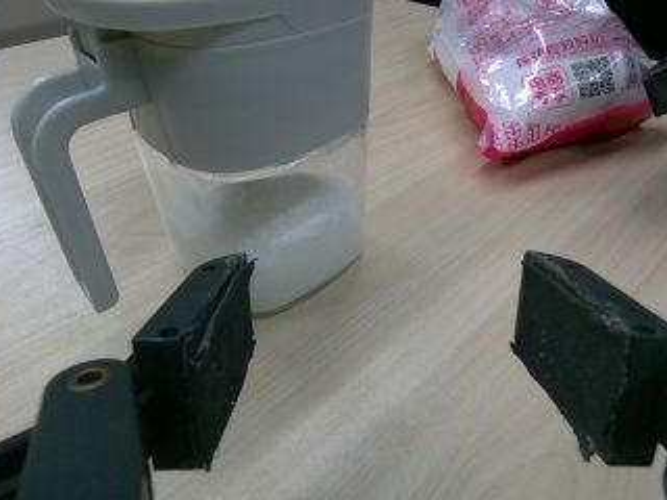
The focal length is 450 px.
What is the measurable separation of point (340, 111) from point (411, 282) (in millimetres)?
83

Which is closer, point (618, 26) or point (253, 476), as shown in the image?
point (253, 476)

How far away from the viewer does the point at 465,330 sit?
17.4cm

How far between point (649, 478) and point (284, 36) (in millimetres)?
163

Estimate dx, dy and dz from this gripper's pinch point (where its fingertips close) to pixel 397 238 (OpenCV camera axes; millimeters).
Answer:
(17, -13, 102)

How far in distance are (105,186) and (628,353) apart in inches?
10.05

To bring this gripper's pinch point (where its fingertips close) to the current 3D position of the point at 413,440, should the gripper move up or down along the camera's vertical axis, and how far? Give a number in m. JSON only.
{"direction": "down", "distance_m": 0.053}

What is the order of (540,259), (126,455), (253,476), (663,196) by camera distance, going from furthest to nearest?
(663,196), (253,476), (540,259), (126,455)

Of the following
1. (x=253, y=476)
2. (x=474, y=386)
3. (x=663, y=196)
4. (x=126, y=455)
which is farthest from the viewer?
(x=663, y=196)

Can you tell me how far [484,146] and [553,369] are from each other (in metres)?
0.187

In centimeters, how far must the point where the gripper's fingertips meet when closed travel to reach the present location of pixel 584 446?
5.5

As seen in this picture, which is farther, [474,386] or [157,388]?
[474,386]

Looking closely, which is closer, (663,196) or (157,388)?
(157,388)

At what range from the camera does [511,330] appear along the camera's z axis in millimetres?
174

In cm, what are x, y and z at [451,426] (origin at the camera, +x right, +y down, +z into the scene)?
(3.8, 5.7, 14.5)

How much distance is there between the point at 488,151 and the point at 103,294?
0.654 ft

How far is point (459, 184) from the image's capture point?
249 mm

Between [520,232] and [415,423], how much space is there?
0.383 feet

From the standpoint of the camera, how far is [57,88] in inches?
4.87

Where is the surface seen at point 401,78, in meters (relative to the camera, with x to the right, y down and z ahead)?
(0.055, -0.139, 0.363)

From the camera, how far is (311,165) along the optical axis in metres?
0.147

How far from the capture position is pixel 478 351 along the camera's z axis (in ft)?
0.548

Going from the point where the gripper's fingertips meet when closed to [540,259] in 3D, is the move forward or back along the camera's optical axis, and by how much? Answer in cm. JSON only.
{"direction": "back", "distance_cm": 2.2}

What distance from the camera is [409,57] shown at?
40.1 cm

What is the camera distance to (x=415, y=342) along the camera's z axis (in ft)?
0.558

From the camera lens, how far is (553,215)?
22.9 centimetres

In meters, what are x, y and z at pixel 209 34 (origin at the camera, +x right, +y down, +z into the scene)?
(-0.030, -0.052, 0.109)
